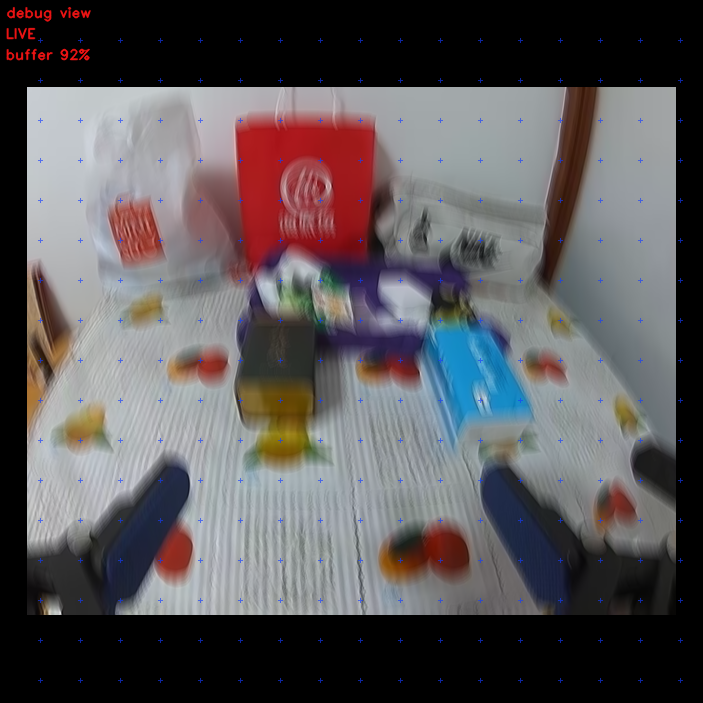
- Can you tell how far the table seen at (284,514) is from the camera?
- 29.0 cm
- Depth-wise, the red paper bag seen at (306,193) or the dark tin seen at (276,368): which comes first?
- the dark tin
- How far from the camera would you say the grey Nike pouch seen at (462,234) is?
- 59.2 cm
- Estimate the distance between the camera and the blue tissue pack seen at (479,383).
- 36.1 cm
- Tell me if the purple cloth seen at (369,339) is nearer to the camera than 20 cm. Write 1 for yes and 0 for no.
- 0
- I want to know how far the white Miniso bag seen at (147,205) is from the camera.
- 42.2 cm
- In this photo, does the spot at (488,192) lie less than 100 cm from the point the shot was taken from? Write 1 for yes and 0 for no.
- 1
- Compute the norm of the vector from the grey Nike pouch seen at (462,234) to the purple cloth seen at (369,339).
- 29.8 cm
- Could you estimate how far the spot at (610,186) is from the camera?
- 56.5 cm
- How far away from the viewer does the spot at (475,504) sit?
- 31.1 cm
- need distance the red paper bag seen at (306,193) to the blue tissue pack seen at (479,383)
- 41.2 cm
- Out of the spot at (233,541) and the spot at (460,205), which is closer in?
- the spot at (233,541)
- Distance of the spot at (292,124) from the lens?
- 47.0 cm
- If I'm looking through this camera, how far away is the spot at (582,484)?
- 32.4 cm
